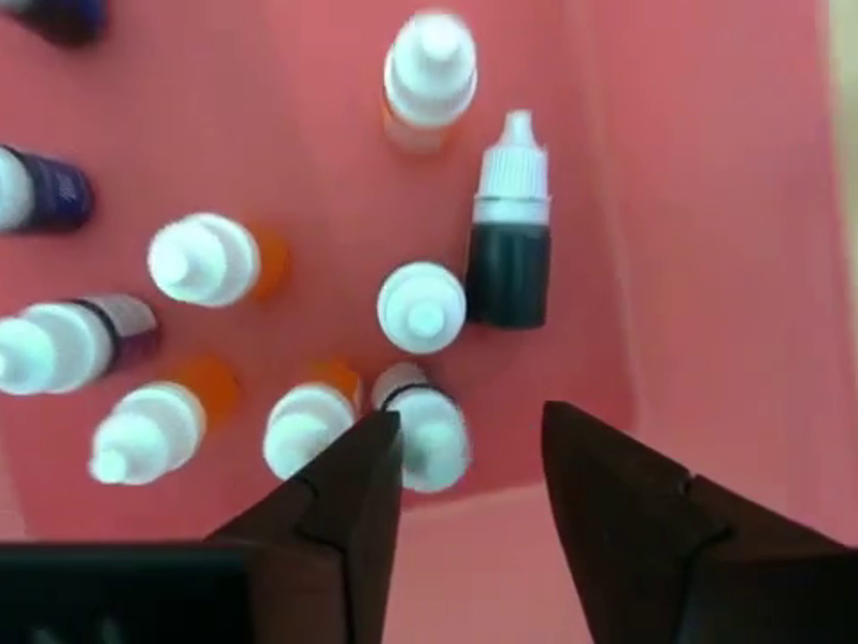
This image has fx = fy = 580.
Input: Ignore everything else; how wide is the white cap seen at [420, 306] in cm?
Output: 1.7 centimetres.
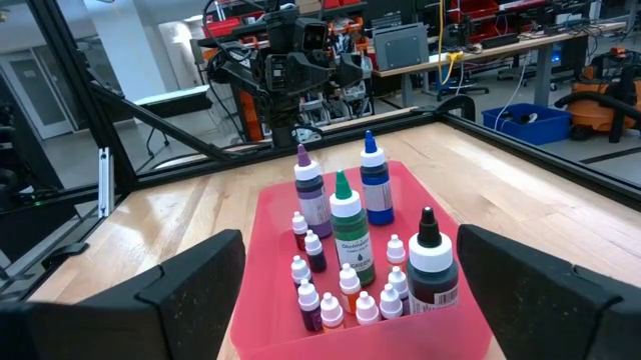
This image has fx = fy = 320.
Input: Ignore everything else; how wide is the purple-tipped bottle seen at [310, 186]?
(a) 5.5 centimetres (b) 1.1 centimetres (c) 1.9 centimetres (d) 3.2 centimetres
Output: (d)
